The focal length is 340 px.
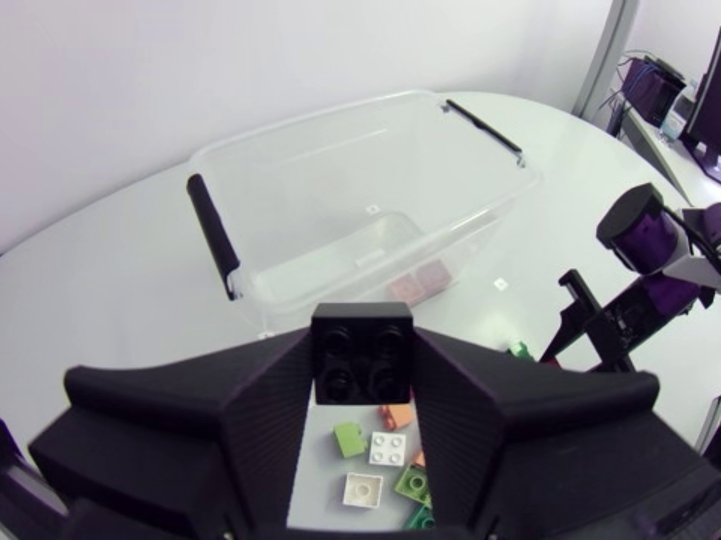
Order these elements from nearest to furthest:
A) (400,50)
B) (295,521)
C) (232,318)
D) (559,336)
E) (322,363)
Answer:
(322,363), (295,521), (559,336), (232,318), (400,50)

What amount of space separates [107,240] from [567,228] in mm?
736

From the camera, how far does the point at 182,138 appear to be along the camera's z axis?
0.503m

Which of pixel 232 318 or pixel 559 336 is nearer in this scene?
pixel 559 336

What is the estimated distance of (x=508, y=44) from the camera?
716 mm

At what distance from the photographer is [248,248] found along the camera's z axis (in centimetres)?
36.9

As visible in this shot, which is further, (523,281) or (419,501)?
(523,281)

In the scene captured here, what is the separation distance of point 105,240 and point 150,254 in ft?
0.341

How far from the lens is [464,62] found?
0.704 m

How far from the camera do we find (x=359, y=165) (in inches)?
14.86

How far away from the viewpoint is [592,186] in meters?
0.564

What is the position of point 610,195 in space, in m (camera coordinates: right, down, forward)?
(0.519, -0.144, 0.555)

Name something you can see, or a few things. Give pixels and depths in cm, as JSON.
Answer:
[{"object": "black brick", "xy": [364, 356], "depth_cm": 10.4}]

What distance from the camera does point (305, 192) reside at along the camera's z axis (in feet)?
1.189

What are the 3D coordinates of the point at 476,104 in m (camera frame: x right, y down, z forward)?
(0.280, -0.393, 0.710)

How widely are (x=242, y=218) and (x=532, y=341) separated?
36.2 cm

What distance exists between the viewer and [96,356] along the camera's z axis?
0.319 metres

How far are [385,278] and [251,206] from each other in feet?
0.607
